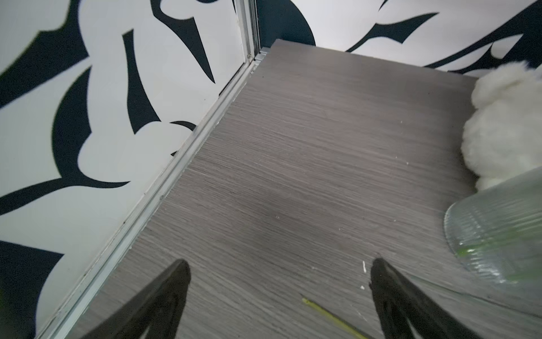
Which of the spot at pixel (300, 325) and the spot at pixel (336, 208) is at the front, depth-wise? Answer in a sentence.
=> Weighing the spot at pixel (300, 325) against the spot at pixel (336, 208) for camera distance, the nearer is the spot at pixel (300, 325).
Please tell me the depth of the spot at pixel (403, 29) as seen from the camera. Answer in a sentence.
=> Looking through the camera, the spot at pixel (403, 29) is about 34.5 cm away.
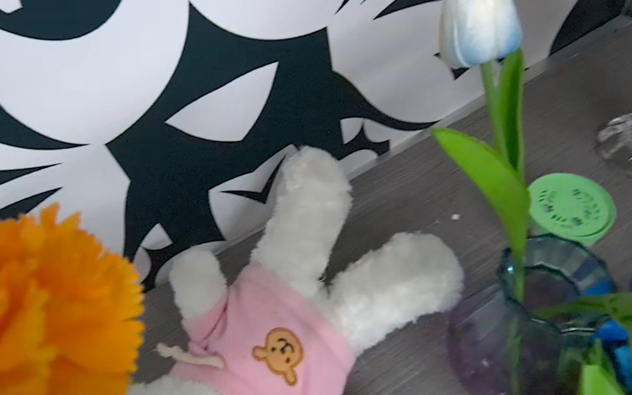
Which of the spot at pixel (465, 164) and the spot at pixel (129, 140) is at the front, depth-wise? Answer in a sentence.
=> Weighing the spot at pixel (465, 164) against the spot at pixel (129, 140) for camera distance, the nearer is the spot at pixel (465, 164).
Please tell me the depth of the spot at pixel (206, 385) as seen from the camera. Answer in a sentence.
=> Looking through the camera, the spot at pixel (206, 385) is about 28.8 cm away.
